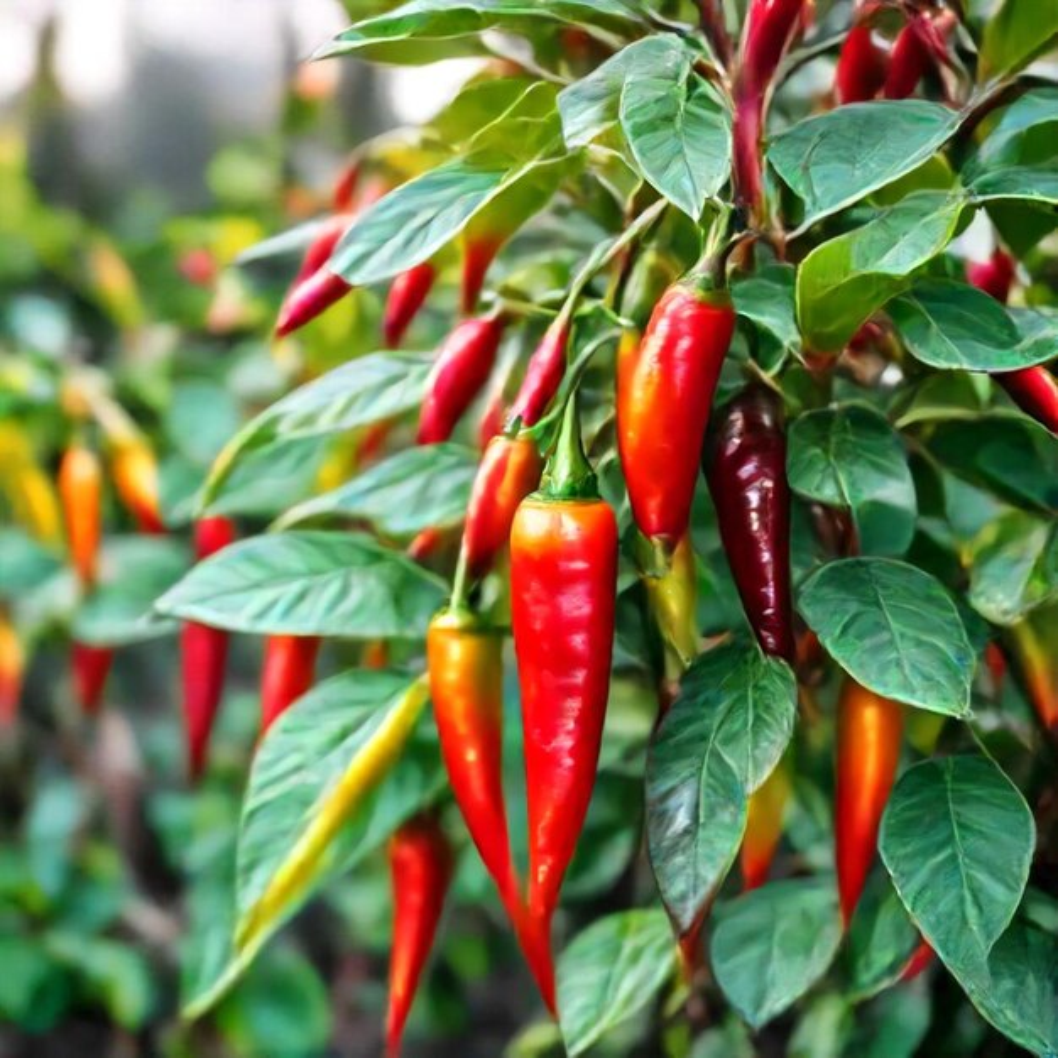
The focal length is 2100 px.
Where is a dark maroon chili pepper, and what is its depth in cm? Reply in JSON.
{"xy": [756, 509], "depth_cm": 33.0}
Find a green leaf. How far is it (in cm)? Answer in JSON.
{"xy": [310, 588], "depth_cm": 38.3}
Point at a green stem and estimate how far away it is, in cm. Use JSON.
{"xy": [570, 462], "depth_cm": 32.2}
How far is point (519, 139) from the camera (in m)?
0.345
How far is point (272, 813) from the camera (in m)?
0.369
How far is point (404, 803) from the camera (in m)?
0.411
